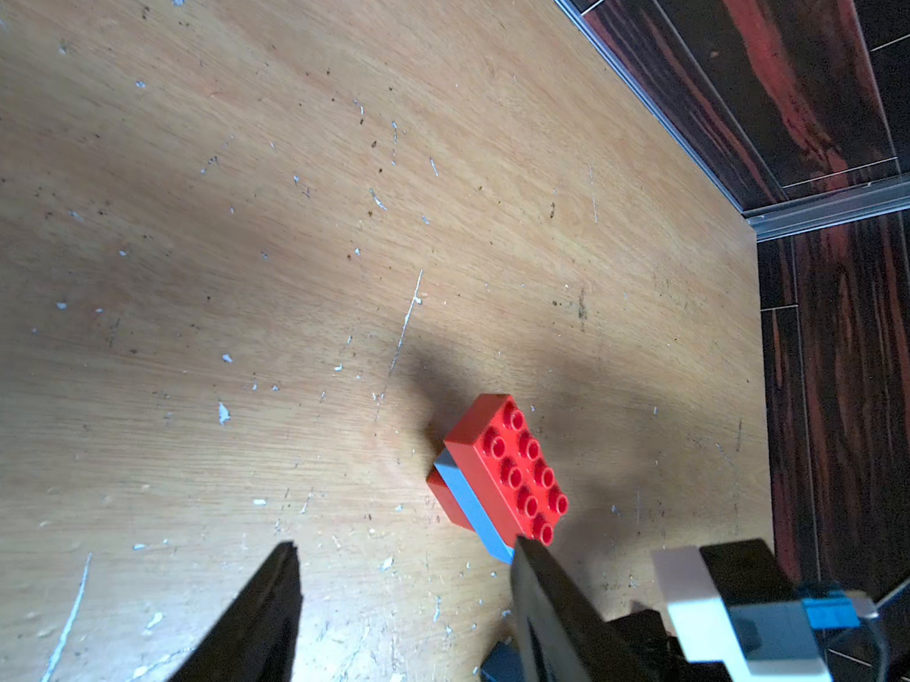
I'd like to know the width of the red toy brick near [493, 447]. 0.034 m.
